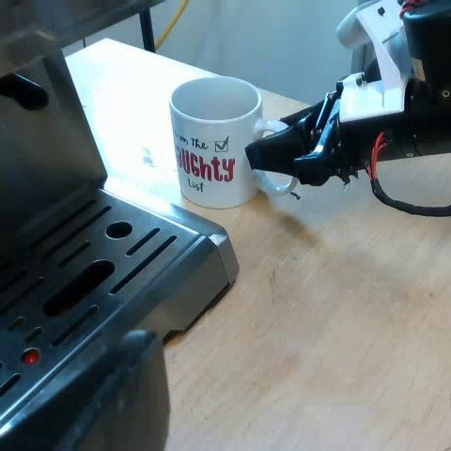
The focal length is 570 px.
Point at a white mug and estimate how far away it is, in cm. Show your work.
Pixel: (215, 110)
Opposite edges: (218, 77), (242, 203)
Apparent size = √((242 − 218)² + (203 − 77)²) = 128 px
True size ≈ 11.8 cm
Distance = focal length × true size / apparent size = 570 × 11.8 / 128 = 52.5 cm
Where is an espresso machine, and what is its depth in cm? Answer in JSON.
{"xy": [96, 272], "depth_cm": 39.7}
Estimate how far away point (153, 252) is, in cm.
40.4
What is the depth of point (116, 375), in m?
0.095
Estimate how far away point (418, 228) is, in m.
0.525
